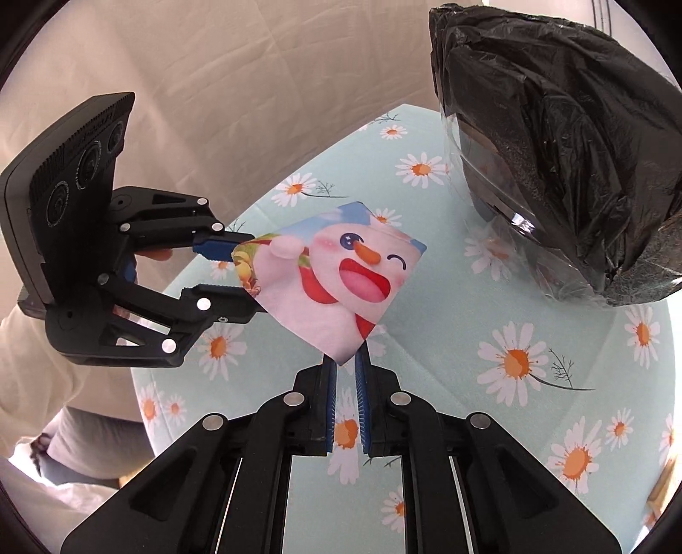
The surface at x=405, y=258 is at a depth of 13.8 cm.
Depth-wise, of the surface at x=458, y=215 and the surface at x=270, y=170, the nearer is the surface at x=458, y=215.
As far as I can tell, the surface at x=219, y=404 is 20.4 cm from the camera.
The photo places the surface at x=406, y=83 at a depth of 57.5 cm.
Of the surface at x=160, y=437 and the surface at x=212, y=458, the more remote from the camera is the surface at x=160, y=437.
